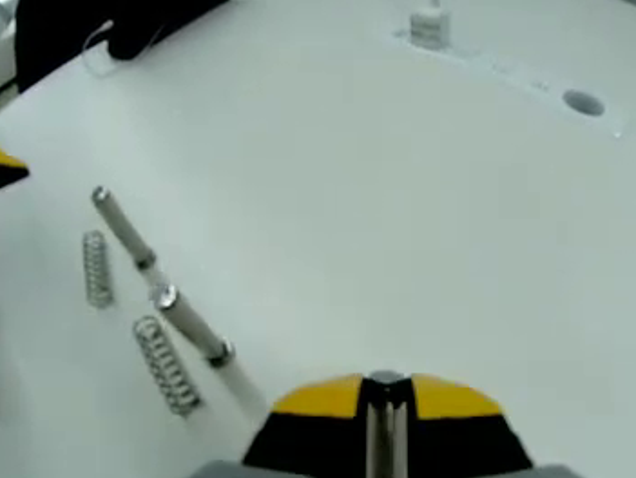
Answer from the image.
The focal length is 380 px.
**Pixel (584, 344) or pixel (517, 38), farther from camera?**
pixel (517, 38)

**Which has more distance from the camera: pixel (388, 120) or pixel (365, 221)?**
pixel (388, 120)

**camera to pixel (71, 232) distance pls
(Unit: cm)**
24.8

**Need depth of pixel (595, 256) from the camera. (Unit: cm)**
17.4

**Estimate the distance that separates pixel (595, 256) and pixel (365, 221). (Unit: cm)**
13.7

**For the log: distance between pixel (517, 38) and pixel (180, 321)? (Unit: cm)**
43.5

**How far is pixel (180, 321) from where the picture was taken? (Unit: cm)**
14.1

